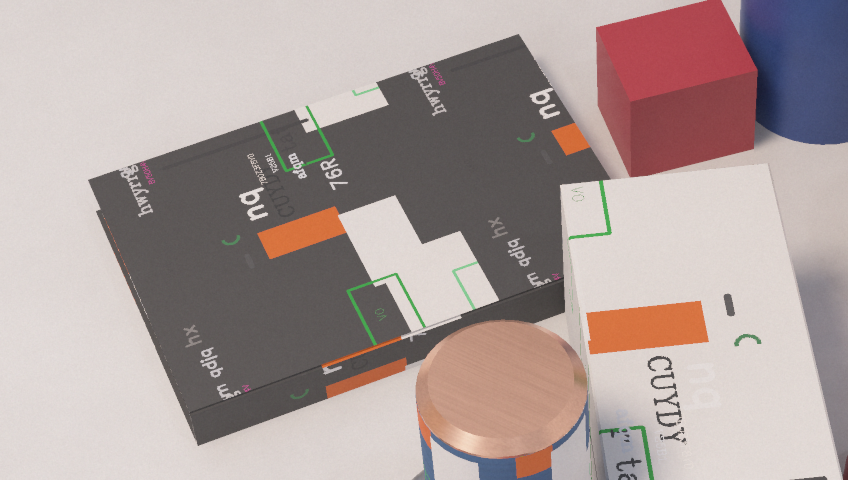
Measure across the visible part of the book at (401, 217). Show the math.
Actual size ≈ 18.8 cm
Edges: (140, 313), (591, 149)
Apparent size = √((591 − 140)² + (313 − 149)²) = 480 px
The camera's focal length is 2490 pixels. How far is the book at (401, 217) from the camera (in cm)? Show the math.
Distance from the camera = focal length × actual size / apparent size = 2490 × 18.8 / 480 = 97.5 cm
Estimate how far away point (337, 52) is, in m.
1.05
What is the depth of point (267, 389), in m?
0.91
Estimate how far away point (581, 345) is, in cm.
86.6
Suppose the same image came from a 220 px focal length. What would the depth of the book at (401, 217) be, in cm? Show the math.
Distance from the camera = focal length × actual size / apparent size = 220 × 18.8 / 480 = 8.6 cm
